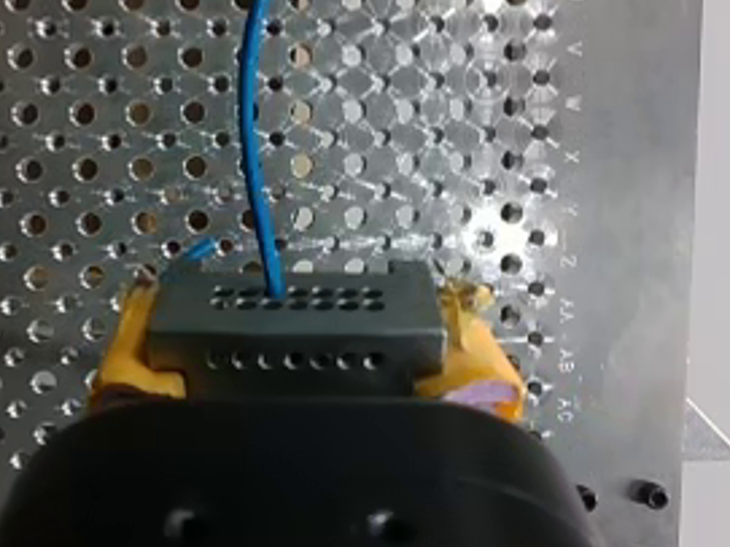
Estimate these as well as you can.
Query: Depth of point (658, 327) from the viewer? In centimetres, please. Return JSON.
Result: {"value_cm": 33.2}
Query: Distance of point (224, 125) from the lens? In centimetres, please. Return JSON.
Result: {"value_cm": 29.5}
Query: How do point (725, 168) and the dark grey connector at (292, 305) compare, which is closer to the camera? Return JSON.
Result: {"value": "dark grey connector at (292, 305)"}
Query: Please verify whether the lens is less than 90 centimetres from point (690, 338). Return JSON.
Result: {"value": true}
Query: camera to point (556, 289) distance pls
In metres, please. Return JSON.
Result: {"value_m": 0.324}
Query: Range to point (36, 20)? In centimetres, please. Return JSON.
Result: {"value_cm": 27.9}
